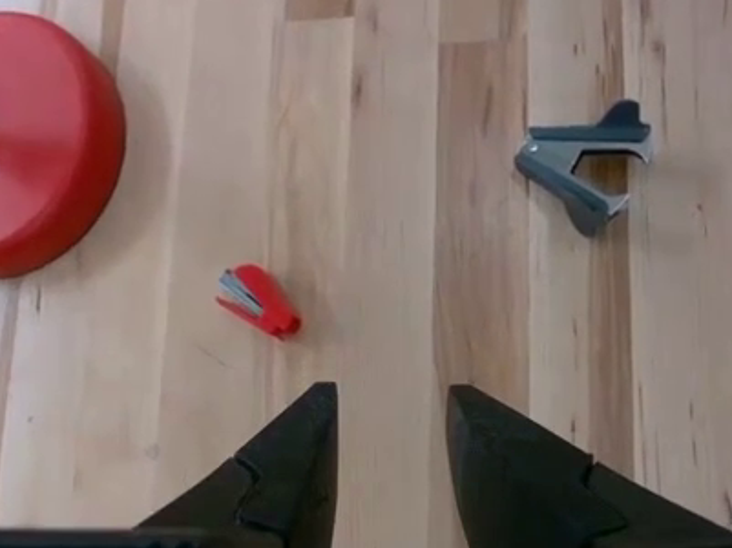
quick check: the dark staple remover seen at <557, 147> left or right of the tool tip Right.
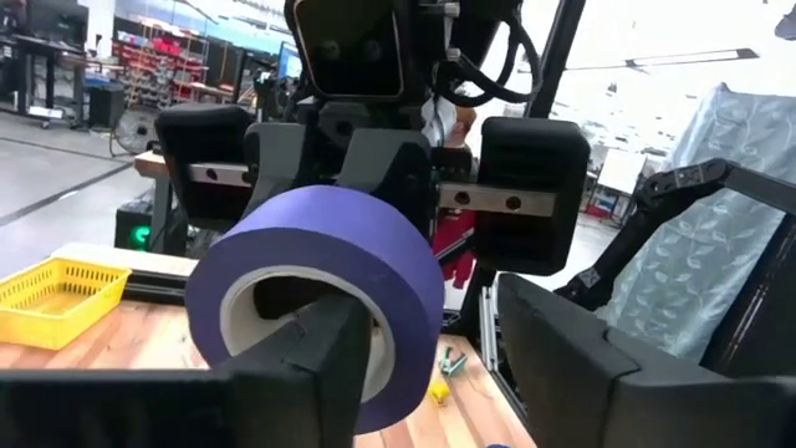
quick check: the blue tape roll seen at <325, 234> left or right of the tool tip Left.
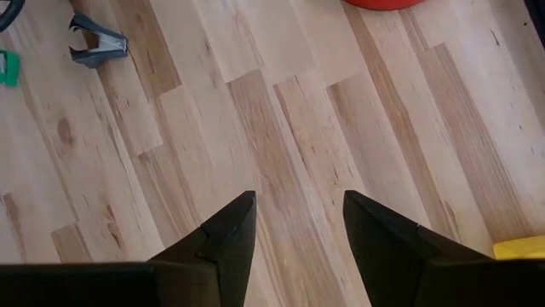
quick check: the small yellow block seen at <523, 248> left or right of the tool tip Right.
